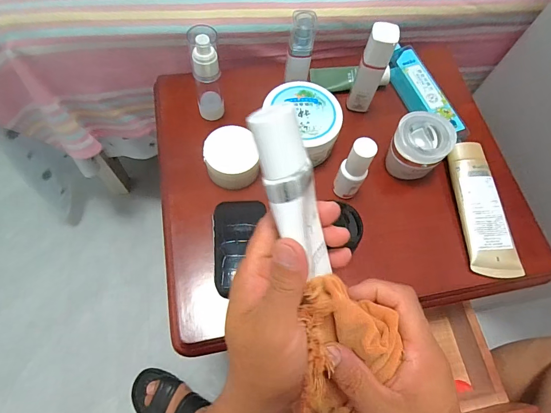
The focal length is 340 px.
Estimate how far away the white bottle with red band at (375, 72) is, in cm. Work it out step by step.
Opposite edges: (389, 22), (357, 111)
Real span ≈ 11.9 cm
Span in pixels = √((389 − 357)² + (111 − 22)²) = 95 px
Depth = focal length × real span / span in pixels = 340 × 11.9 / 95 = 42.6 cm
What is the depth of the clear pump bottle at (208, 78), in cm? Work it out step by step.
Opposite edges: (200, 24), (214, 120)
Real span ≈ 11.6 cm
Span in pixels = √((214 − 200)² + (120 − 24)²) = 97 px
Depth = focal length × real span / span in pixels = 340 × 11.6 / 97 = 40.7 cm
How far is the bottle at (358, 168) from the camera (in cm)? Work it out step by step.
Opposite edges: (370, 137), (340, 197)
Real span ≈ 7.6 cm
Span in pixels = √((370 − 340)² + (197 − 137)²) = 67 px
Depth = focal length × real span / span in pixels = 340 × 7.6 / 67 = 38.6 cm
